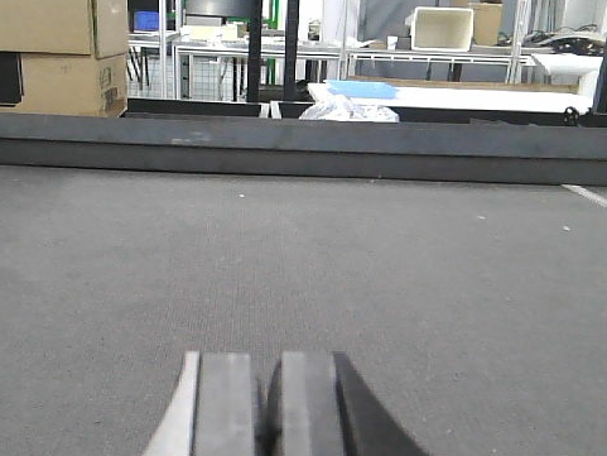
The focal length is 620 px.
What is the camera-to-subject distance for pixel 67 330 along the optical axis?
0.462 meters

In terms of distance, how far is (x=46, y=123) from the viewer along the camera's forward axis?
0.865m

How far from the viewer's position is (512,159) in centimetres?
93.0

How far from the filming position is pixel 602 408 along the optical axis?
0.421 metres

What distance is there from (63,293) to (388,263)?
12.10 inches

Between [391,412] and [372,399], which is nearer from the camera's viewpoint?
[372,399]

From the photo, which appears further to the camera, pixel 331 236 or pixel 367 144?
pixel 367 144

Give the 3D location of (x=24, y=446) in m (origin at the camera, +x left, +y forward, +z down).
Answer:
(0.155, 0.340, 0.122)

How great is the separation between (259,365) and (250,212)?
327 mm

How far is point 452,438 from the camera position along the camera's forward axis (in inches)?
14.95

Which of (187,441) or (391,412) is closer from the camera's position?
(187,441)

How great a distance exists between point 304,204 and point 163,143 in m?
0.241

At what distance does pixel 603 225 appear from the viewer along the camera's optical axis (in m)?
0.779

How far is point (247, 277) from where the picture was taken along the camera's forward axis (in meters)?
0.577

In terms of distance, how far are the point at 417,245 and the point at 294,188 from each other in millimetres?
235

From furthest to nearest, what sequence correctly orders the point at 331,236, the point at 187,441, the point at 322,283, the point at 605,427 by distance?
the point at 331,236 → the point at 322,283 → the point at 605,427 → the point at 187,441

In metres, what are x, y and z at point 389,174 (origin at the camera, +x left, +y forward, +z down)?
(-0.126, 0.931, -0.078)

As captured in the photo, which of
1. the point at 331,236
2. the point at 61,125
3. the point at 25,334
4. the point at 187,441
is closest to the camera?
the point at 187,441

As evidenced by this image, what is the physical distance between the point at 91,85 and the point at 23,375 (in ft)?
1.940

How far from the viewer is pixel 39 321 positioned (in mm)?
471

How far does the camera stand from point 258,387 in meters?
0.101

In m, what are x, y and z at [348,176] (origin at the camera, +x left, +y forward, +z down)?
(-0.067, 0.927, -0.076)

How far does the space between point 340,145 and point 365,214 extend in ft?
0.564
